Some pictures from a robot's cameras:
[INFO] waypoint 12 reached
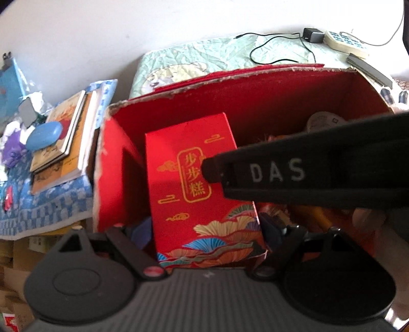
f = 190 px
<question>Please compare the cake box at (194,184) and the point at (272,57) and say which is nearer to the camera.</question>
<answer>the cake box at (194,184)</answer>
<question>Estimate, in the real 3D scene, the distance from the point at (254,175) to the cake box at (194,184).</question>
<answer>~3.5 in</answer>
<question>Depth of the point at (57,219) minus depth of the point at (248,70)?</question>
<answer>~4.1 in</answer>
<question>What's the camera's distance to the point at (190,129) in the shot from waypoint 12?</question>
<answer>~6.7 in</answer>
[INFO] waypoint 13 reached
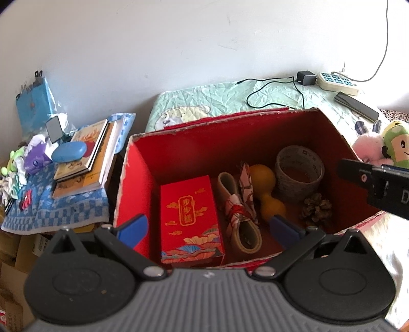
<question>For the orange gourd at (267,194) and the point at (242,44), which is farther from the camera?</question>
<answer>the point at (242,44)</answer>
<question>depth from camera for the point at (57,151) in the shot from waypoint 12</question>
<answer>~11.5 in</answer>
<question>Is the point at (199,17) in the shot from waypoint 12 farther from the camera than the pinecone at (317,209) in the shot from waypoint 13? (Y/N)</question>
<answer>Y</answer>
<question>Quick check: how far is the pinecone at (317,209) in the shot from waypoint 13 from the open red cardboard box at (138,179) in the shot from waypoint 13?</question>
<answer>~10.3 in</answer>
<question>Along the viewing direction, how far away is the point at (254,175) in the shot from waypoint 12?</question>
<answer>~2.5 in</answer>
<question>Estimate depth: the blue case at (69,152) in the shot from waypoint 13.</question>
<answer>~16.1 in</answer>
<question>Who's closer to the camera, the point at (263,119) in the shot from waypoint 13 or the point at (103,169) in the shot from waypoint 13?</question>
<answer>the point at (263,119) in the shot from waypoint 13</answer>
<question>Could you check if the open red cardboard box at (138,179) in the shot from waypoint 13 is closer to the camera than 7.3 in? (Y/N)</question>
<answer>N</answer>
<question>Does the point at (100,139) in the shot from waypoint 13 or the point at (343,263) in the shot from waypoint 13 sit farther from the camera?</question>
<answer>the point at (100,139) in the shot from waypoint 13</answer>
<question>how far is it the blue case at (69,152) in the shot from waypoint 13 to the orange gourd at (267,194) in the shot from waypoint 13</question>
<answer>~19.4 in</answer>
